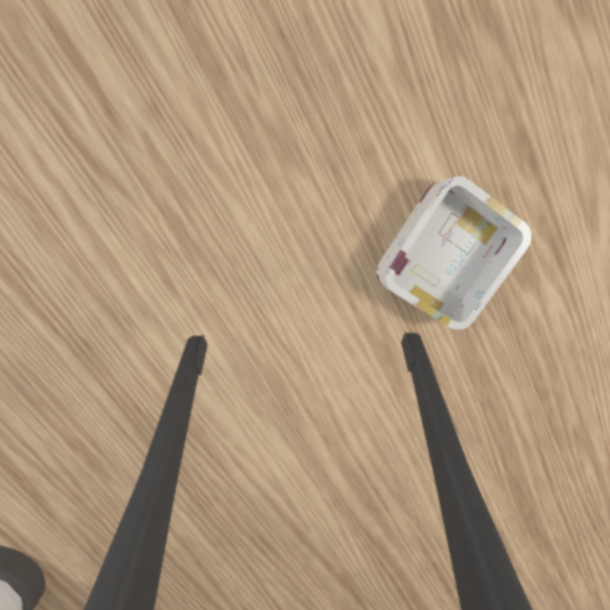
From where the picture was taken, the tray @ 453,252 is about 9.8 in away.
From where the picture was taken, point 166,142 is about 8.6 in away.
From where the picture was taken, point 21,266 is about 9.1 in away.
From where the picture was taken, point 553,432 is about 12.0 in away.
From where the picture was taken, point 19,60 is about 8.0 in away.
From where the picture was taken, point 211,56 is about 8.2 in away.
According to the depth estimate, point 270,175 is 9.0 in from the camera.
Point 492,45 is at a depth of 8.6 in.
